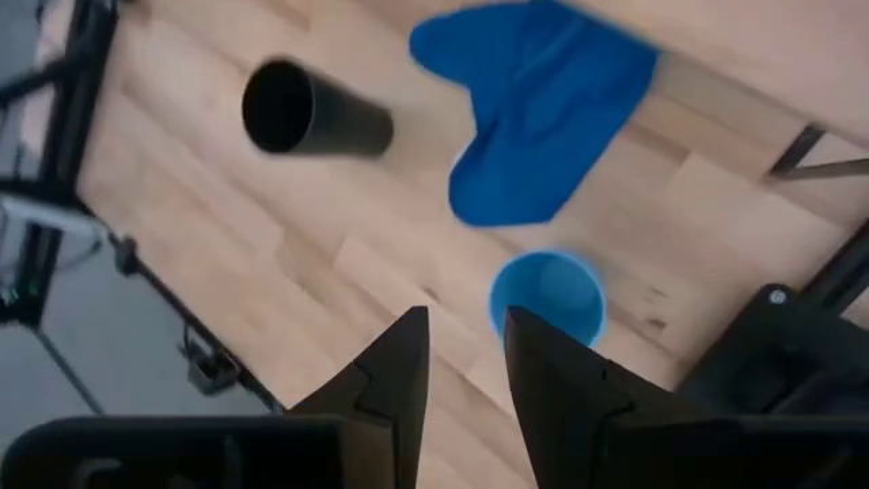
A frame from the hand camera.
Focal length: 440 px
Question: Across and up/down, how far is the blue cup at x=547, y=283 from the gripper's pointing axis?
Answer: right by 89 millimetres; down by 108 millimetres

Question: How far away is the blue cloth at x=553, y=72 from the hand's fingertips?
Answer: 304 millimetres

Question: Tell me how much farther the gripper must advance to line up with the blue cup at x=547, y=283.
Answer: 253 millimetres

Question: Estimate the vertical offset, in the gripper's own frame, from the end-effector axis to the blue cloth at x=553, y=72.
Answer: up by 64 millimetres

